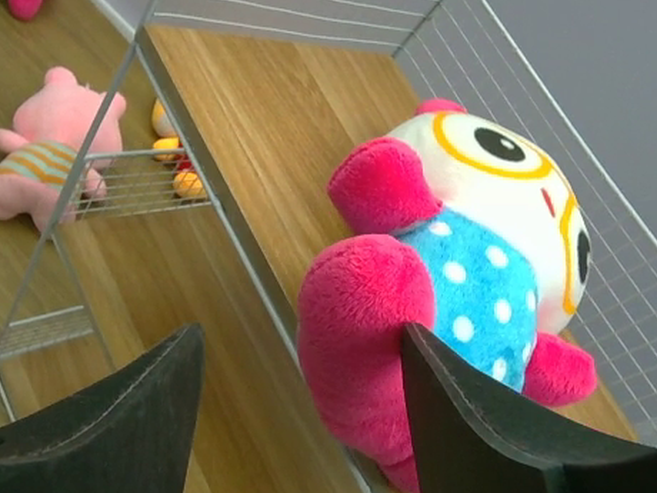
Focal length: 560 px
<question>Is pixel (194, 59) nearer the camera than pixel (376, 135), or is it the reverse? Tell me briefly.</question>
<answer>Pixel (194, 59) is nearer.</answer>
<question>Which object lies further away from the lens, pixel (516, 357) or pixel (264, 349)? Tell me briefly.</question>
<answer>The more distant is pixel (264, 349).</answer>
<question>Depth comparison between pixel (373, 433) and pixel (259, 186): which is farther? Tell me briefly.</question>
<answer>Pixel (259, 186).</answer>
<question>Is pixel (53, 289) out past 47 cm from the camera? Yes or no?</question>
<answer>yes</answer>
